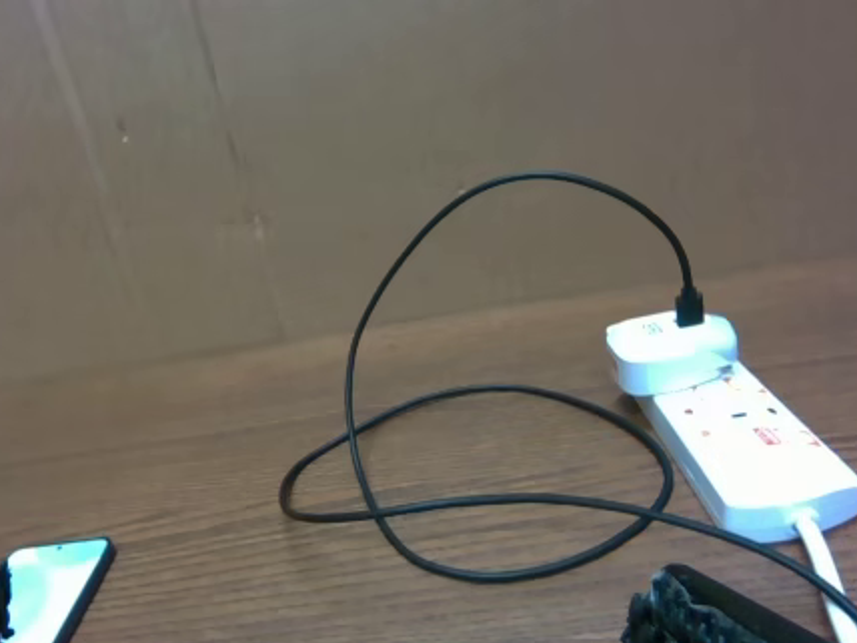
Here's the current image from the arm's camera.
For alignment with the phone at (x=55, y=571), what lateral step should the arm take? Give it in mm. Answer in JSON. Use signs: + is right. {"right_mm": -174}
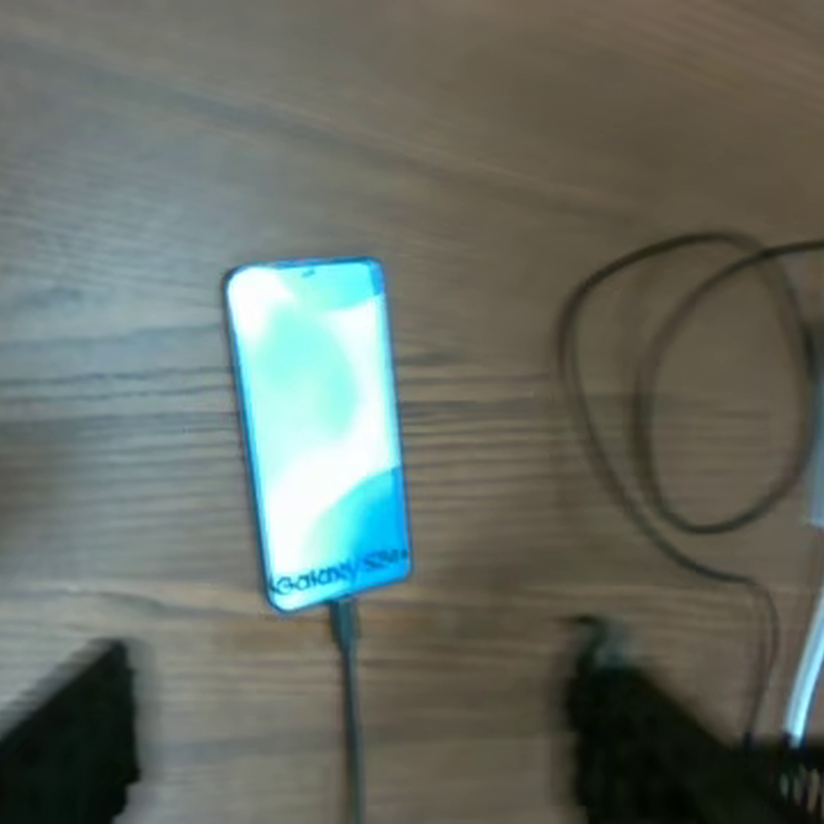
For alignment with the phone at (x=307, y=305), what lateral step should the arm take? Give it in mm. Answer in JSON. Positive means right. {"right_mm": -10}
